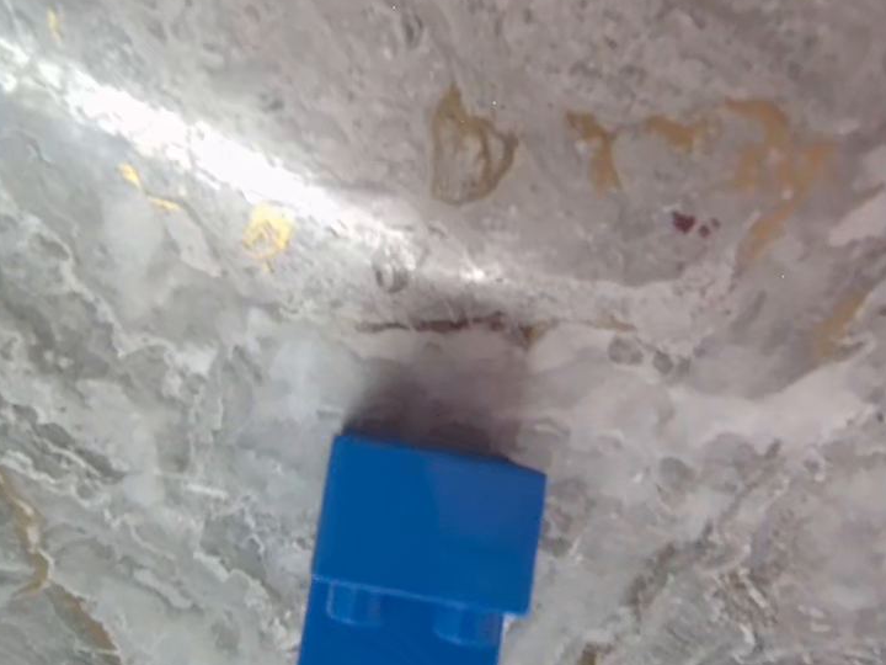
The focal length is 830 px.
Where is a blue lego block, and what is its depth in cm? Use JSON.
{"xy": [428, 520], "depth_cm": 13.6}
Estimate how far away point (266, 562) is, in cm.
16.9
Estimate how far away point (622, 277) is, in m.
0.133
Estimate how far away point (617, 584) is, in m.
0.165
